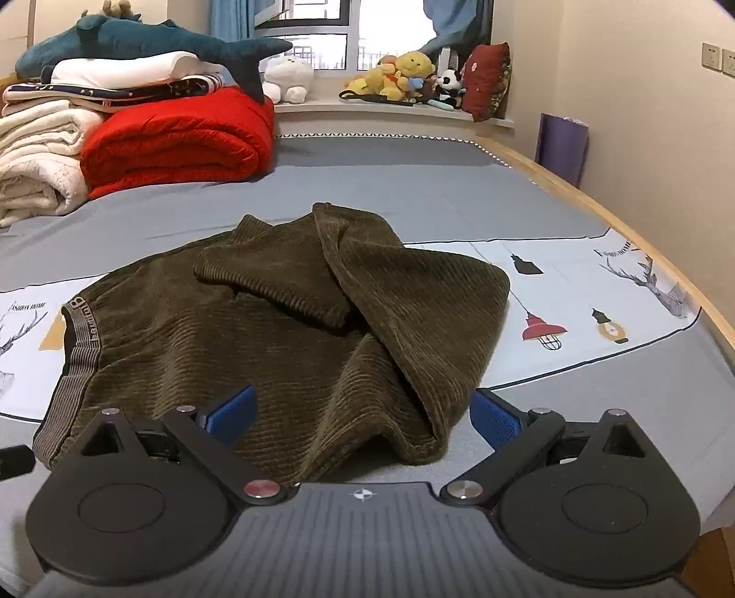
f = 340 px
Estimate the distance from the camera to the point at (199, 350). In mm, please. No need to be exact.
318 millimeters.
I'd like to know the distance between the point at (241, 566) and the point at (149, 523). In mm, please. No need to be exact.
20 millimeters.
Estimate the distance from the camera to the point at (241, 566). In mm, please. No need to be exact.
39 millimeters.
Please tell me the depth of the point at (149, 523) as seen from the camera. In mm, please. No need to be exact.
43 millimeters.
